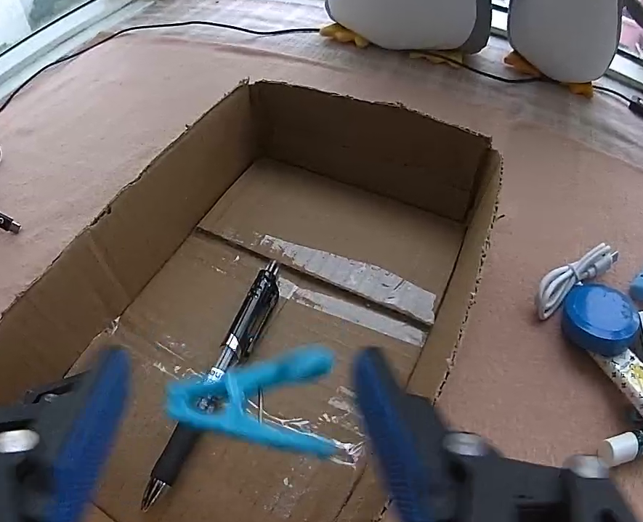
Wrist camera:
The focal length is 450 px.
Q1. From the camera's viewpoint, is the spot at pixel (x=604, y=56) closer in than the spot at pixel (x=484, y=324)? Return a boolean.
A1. false

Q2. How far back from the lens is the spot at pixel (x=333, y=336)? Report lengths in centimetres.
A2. Its depth is about 23.0 centimetres.

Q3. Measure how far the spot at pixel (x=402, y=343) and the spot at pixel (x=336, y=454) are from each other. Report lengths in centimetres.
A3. It's about 6.7 centimetres.

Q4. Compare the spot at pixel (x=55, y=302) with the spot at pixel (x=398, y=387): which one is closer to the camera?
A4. The spot at pixel (x=398, y=387) is in front.

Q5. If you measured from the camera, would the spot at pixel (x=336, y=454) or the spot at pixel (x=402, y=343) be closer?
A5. I'd say the spot at pixel (x=336, y=454).

